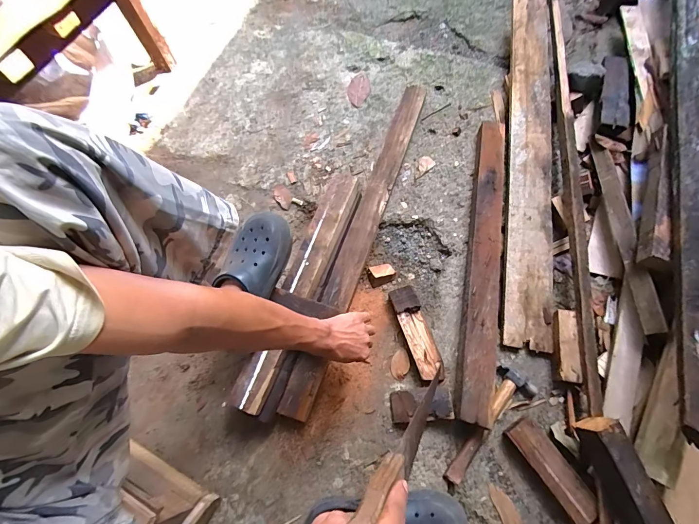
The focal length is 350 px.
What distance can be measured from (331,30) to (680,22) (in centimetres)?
95.6

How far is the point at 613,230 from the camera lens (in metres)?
0.782

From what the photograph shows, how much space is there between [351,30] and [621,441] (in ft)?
4.315

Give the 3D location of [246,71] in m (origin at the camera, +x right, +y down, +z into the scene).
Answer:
(-0.328, -0.609, 1.116)

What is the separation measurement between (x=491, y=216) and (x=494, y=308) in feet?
0.719

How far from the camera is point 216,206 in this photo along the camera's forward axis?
17.23 inches

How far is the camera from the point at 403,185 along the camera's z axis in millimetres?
914

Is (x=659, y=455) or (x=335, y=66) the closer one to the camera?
(x=659, y=455)

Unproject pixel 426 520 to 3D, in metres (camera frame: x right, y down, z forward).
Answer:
(0.128, 0.430, 0.580)

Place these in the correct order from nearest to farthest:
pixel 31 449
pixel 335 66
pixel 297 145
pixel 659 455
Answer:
1. pixel 31 449
2. pixel 659 455
3. pixel 297 145
4. pixel 335 66

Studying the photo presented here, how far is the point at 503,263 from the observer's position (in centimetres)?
80.7

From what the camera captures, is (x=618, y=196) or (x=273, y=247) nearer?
(x=273, y=247)

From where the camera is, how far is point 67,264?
25.2 centimetres

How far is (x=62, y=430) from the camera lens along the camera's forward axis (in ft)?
1.126

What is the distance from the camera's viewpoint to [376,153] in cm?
95.8

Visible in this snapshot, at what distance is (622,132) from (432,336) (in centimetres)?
70.7

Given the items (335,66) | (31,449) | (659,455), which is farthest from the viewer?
(335,66)

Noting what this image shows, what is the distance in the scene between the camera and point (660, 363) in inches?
24.69

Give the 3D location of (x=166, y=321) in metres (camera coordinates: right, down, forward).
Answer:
(-0.162, 0.052, 0.310)

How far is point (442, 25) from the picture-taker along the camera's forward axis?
3.930ft

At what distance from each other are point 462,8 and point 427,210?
824mm

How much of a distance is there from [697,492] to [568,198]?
0.588m

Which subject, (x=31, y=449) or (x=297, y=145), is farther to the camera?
(x=297, y=145)
